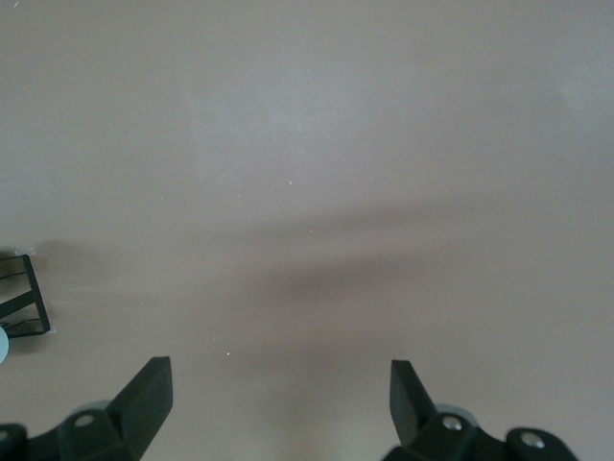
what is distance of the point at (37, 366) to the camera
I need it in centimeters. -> 61.9 centimeters.
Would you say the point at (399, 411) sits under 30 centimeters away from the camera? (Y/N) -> Y.
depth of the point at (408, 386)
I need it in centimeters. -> 12.4 centimeters.
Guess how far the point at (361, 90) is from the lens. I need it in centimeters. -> 53.3 centimeters.
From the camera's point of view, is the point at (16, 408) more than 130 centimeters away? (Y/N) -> N.
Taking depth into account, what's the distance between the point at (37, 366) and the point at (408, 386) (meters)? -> 0.718 meters.
